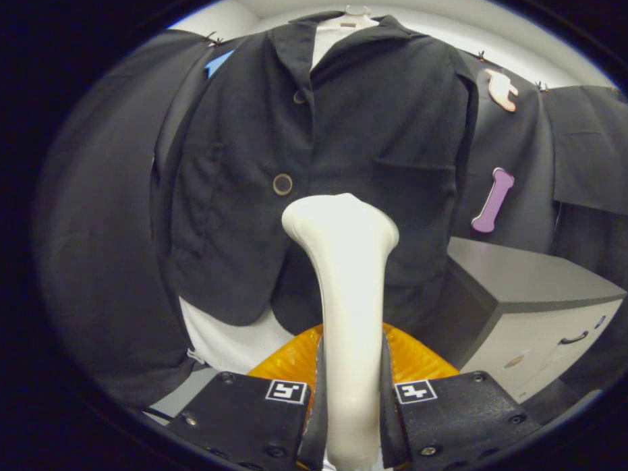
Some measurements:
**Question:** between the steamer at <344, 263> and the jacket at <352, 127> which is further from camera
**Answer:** The jacket

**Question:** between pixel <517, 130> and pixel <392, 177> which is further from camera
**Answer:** Pixel <517, 130>

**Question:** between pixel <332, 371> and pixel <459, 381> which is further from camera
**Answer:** Pixel <332, 371>

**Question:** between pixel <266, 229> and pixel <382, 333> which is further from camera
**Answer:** Pixel <266, 229>

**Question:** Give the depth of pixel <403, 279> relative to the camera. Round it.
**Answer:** 23 centimeters

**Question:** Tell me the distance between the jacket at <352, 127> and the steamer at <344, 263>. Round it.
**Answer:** 18 centimeters

